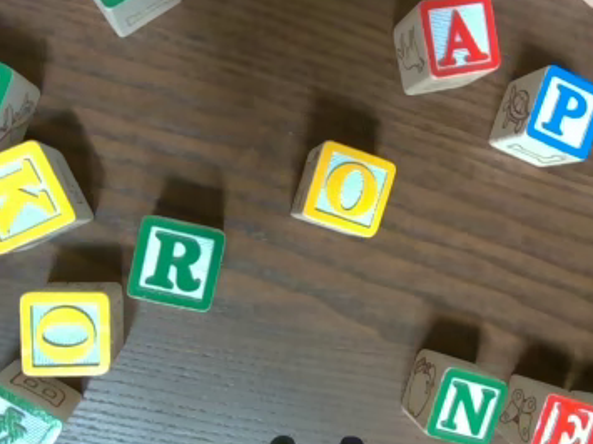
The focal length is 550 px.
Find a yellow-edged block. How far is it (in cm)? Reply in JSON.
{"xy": [19, 189], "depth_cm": 18.1}
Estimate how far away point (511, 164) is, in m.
0.246
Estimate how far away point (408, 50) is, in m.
0.218
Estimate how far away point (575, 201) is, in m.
0.254
